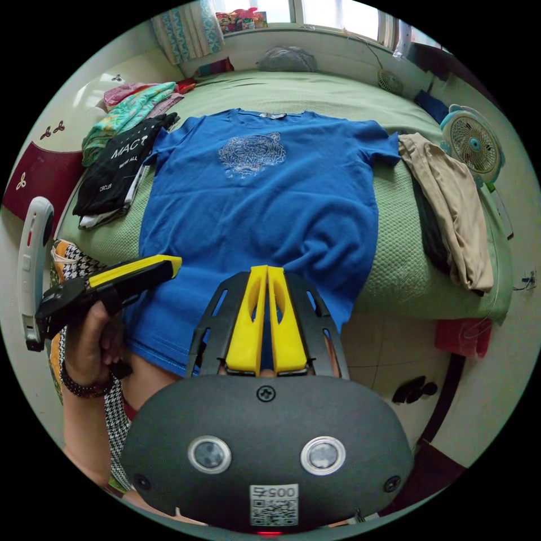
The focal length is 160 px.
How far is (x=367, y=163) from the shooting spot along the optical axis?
0.222m

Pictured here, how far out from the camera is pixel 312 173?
23.0cm

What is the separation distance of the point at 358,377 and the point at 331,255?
2.316 ft

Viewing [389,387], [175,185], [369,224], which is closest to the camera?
[369,224]

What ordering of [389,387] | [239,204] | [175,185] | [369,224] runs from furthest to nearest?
1. [389,387]
2. [175,185]
3. [239,204]
4. [369,224]

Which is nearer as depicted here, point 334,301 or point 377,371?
point 334,301

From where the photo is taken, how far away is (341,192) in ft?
0.707

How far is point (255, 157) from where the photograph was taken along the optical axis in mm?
248

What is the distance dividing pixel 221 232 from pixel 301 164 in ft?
0.602

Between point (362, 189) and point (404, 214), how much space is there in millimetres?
87

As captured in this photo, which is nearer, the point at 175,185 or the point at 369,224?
the point at 369,224

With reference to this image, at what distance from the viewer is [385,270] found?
0.197 m

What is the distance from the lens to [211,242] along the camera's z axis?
226 millimetres

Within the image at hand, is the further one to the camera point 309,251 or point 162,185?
point 162,185

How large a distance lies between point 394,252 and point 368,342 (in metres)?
0.583

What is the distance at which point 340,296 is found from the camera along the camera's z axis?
0.676 ft

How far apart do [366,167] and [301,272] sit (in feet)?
0.781

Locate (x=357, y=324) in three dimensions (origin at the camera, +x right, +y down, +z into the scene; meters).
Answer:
(0.380, 0.228, 0.614)

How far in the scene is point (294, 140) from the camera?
24.5 cm

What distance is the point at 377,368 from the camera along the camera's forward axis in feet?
1.855

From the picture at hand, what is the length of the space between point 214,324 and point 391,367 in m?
0.900

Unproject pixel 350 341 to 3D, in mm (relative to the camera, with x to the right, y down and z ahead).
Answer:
(345, 302, 604)

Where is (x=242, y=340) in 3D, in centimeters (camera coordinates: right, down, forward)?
(-1.4, 3.1, 6.8)
